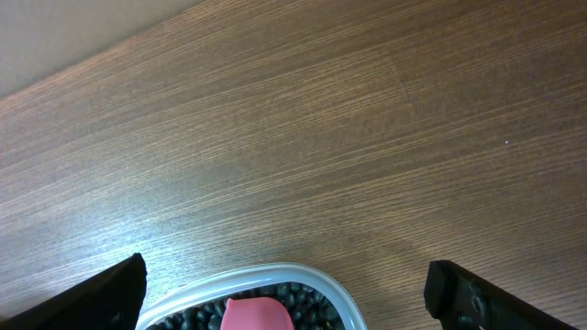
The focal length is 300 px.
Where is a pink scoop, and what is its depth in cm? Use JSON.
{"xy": [255, 313], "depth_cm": 18.4}
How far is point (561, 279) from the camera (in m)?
0.202
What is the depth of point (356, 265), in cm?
23.6
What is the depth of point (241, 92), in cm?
29.5
